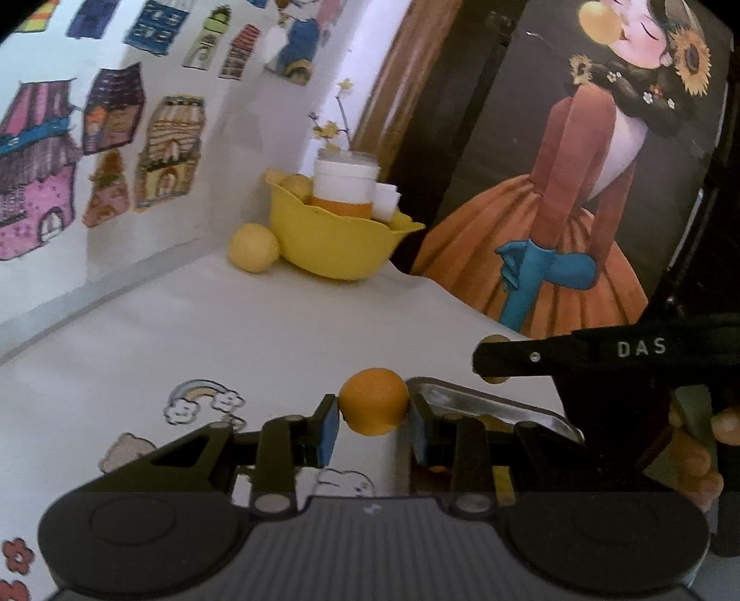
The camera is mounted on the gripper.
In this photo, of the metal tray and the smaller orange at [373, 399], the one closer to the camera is the smaller orange.
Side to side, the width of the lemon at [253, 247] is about 0.056 m.
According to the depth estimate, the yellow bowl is 0.390 m from the camera.
